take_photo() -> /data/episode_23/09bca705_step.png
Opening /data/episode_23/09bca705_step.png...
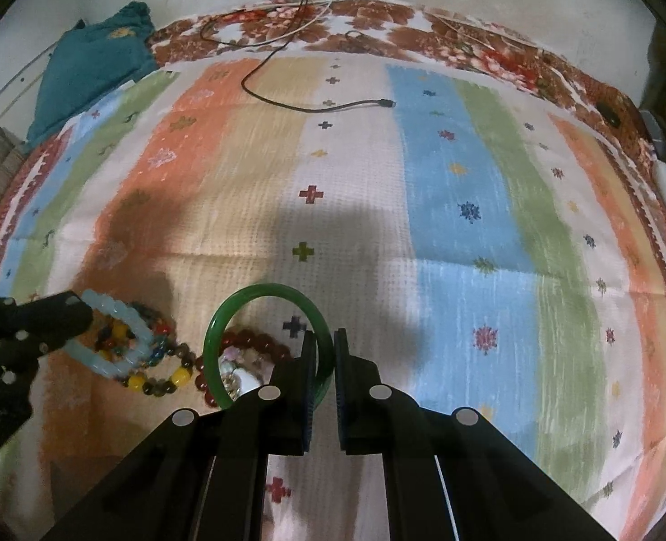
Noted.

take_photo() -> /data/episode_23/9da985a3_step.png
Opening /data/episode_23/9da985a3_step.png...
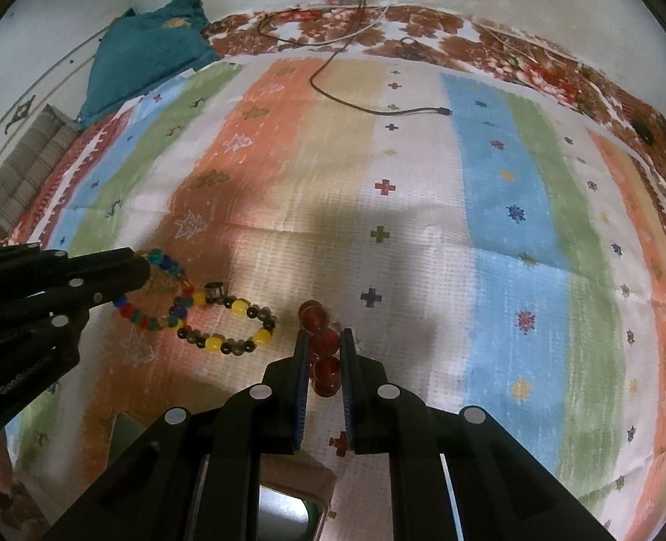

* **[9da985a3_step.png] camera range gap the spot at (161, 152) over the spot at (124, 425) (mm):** 200
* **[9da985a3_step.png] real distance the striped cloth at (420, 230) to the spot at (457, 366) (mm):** 120
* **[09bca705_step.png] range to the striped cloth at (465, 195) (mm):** 237
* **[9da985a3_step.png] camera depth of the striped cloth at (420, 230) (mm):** 236
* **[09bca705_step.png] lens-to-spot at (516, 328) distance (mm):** 181
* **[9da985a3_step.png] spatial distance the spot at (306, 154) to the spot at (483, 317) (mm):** 245
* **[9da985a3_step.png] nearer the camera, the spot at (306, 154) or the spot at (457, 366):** spot at (457, 366)
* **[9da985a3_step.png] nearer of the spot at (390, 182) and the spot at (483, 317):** spot at (483, 317)
